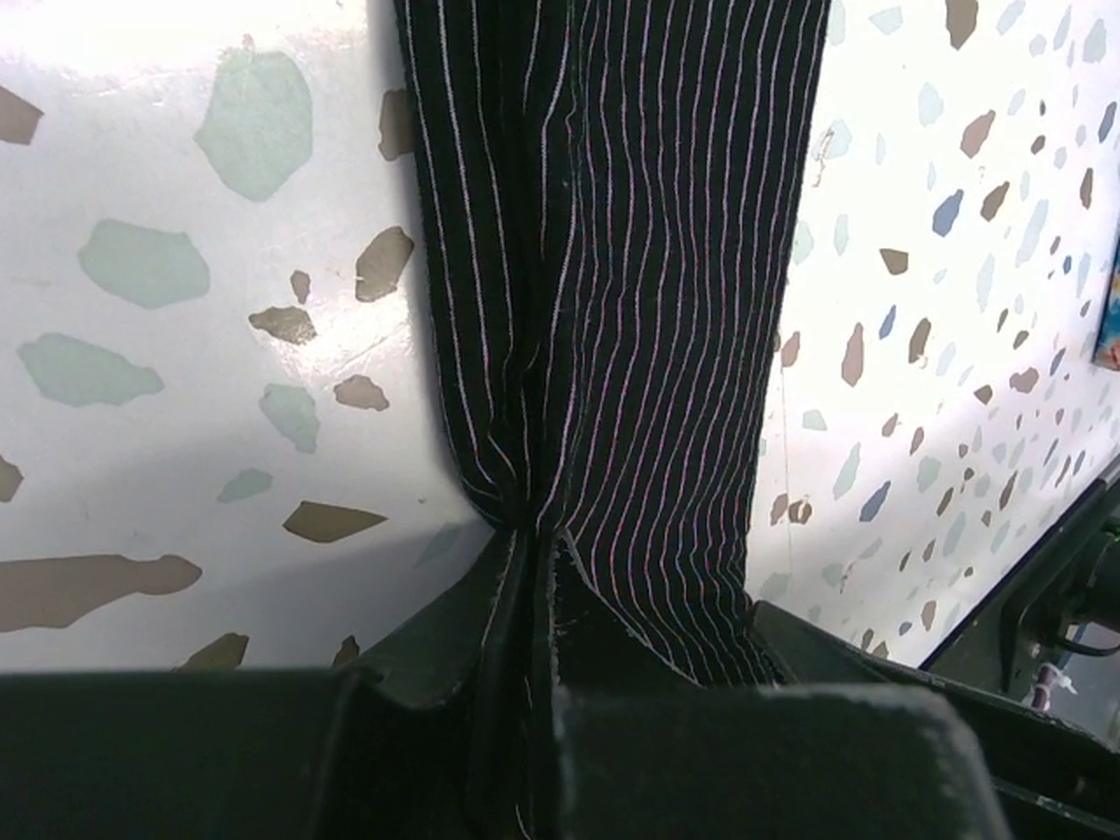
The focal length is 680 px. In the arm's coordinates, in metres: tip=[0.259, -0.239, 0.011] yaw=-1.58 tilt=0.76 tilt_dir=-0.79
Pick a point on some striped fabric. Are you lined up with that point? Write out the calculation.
Striped fabric: pixel (613, 149)
Where the gripper would land if lowered vertically: (520, 527)
Error right in the picture ≈ 0.020 m
Error up in the picture ≈ 0.079 m
Picture right, in the arm's axes = (cos(yaw), sin(yaw)) = (cos(-1.58), sin(-1.58)) = (-0.009, -1.000)
Picture up, in the arm's axes = (-sin(yaw), cos(yaw)) = (1.000, -0.009)
Move = error right × picture right + error up × picture up = 0.020 × (-0.009, -1.000) + 0.079 × (1.000, -0.009) = (0.079, -0.021) m
New position = tip + move = (0.259, -0.239) + (0.079, -0.021) = (0.338, -0.260) m
Length of the move = √(0.079² + (-0.021)²) = 0.082 m
Lined up (within 0.02 m)? 0.082 ≥ 0.02, so no
